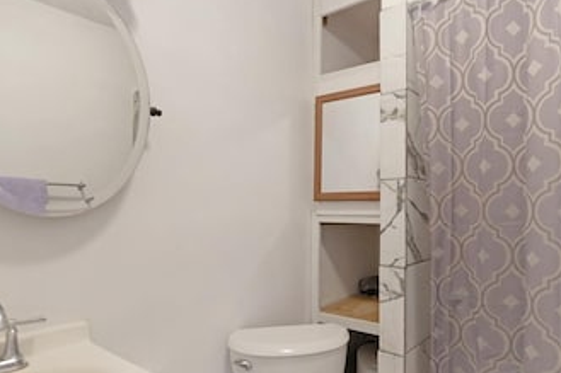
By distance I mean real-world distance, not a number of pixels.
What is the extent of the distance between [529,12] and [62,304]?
164 cm

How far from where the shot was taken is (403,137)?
1373mm

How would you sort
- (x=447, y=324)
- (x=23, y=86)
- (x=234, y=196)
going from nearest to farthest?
(x=23, y=86) → (x=447, y=324) → (x=234, y=196)

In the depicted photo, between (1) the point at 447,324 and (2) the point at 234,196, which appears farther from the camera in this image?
(2) the point at 234,196

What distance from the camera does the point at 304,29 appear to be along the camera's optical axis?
1924 millimetres

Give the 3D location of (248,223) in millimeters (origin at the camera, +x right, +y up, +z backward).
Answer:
(-123, -163, -1566)

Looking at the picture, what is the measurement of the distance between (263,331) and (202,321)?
0.27m

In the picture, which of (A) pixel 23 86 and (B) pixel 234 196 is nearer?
(A) pixel 23 86

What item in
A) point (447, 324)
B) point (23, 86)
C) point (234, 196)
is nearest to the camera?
point (23, 86)

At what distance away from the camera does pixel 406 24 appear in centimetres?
143

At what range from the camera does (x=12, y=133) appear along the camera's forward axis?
1.00m

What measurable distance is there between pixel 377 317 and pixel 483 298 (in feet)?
1.81

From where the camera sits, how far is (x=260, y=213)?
5.31 feet

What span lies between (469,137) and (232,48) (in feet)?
3.14

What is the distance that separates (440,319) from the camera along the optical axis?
1.29 metres

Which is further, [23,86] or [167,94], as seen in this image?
[167,94]

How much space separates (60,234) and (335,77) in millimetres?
1343

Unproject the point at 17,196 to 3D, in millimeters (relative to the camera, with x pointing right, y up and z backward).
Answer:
(-636, -33, -989)

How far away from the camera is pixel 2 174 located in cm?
97

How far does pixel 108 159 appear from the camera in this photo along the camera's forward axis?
115cm

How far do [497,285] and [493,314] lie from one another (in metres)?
0.10

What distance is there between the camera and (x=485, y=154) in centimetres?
124

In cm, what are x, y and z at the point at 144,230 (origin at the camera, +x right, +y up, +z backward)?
(-43, -15, -124)
